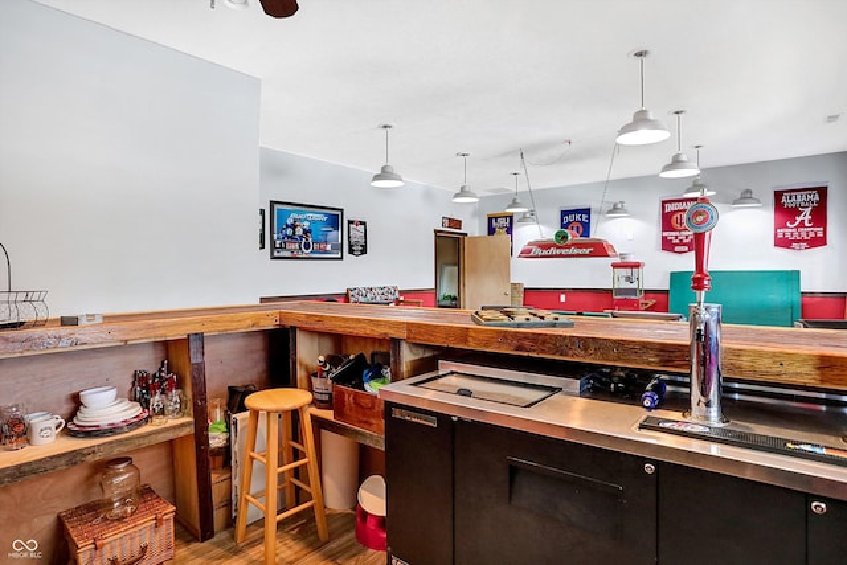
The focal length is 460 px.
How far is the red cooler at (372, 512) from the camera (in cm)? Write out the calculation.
Opposite edges: (372, 474), (372, 550)
Actual span: about 33.4 cm
Span in the image = 550 - 474 = 76 px
Distance = focal length * actual span / span in the image = 460 * 33.4 / 76 = 202.2 cm
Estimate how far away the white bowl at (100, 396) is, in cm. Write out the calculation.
Opposite edges: (79, 400), (117, 394)
Actual span: about 15.4 cm
Span in the image = sqrt((117 - 79)^2 + (400 - 394)^2) = 38 px
Distance = focal length * actual span / span in the image = 460 * 15.4 / 38 = 186.4 cm
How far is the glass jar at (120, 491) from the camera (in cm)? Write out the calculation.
Opposite edges: (118, 457), (123, 518)
Actual span: about 26.4 cm
Span in the image = sqrt((123 - 118)^2 + (518 - 457)^2) = 61 px
Distance = focal length * actual span / span in the image = 460 * 26.4 / 61 = 199.1 cm
